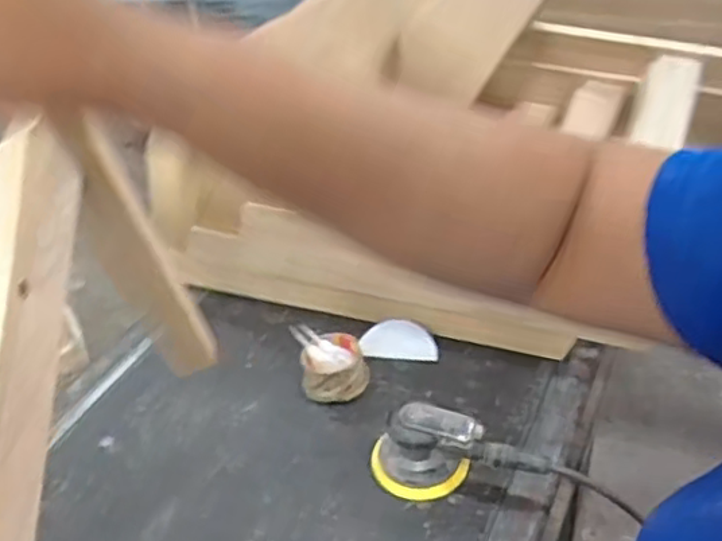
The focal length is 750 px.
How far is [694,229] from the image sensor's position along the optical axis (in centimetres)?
32.1

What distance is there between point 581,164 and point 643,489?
157.3 cm

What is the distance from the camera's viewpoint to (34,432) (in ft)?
1.46

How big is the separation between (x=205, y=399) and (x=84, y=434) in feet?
0.56

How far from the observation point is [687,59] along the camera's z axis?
1105 mm

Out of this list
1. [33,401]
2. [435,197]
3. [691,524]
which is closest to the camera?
[691,524]

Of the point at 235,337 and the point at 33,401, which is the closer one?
the point at 33,401

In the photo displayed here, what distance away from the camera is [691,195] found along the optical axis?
33.0cm

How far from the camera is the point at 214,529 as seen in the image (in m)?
0.90

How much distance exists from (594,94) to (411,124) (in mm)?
975

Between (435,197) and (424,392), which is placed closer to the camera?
(435,197)

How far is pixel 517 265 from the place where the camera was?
40.9 centimetres

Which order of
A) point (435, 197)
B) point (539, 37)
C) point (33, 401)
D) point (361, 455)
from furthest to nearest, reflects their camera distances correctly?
1. point (539, 37)
2. point (361, 455)
3. point (33, 401)
4. point (435, 197)

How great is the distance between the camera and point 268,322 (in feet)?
3.89

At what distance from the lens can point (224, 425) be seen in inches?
39.97

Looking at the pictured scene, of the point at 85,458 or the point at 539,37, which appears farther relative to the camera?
the point at 539,37

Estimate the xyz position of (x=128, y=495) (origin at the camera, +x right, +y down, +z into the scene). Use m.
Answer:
(-0.295, 0.287, 0.950)

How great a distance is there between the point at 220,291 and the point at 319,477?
1.402 ft

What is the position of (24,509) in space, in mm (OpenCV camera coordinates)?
(-187, 133, 415)

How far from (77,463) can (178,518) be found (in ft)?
0.60

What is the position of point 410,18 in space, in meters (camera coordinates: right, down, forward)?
(0.067, -0.343, 1.028)

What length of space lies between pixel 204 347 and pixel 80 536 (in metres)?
0.30

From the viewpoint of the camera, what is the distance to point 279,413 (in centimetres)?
102.4
